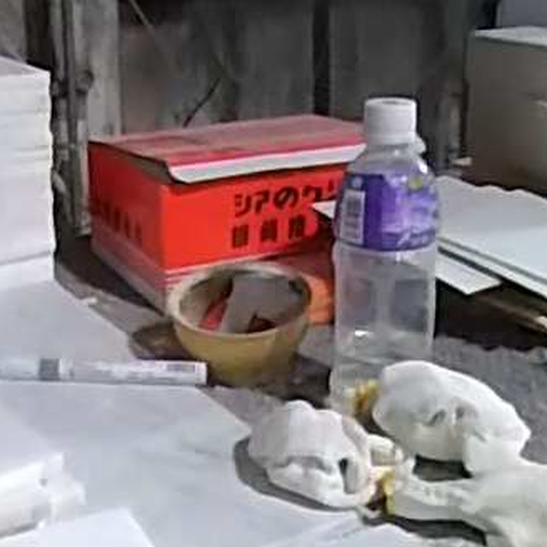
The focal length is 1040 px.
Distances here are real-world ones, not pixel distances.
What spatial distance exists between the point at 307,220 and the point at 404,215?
0.266m

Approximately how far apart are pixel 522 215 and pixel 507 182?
2.40 inches

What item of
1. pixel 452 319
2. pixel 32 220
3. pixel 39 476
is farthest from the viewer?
pixel 32 220

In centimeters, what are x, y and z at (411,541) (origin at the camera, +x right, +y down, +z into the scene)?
(7.1, 13.9, 55.2)

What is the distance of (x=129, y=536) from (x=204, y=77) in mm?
2474

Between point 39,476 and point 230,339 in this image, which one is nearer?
point 39,476

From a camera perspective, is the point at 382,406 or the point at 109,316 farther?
the point at 109,316

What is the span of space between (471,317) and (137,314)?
26.8 centimetres

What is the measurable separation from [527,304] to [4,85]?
1.446ft

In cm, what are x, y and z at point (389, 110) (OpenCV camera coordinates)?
(6.8, -9.5, 60.9)

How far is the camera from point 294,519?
1.835ft

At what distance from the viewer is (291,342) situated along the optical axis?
0.711 meters

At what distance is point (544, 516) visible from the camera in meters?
0.531

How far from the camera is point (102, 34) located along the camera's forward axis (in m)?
2.694

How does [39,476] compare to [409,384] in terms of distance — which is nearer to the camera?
[39,476]

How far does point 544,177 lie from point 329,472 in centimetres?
47.3

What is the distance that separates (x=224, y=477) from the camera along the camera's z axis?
603mm

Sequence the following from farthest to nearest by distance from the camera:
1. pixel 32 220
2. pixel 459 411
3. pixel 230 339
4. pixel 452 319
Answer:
pixel 32 220 → pixel 452 319 → pixel 230 339 → pixel 459 411

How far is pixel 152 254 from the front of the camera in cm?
84.8

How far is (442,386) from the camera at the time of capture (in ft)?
1.892

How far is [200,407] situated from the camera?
69.0 centimetres

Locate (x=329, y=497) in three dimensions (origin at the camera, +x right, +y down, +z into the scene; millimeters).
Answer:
(29, 119, 563)

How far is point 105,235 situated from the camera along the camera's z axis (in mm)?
950
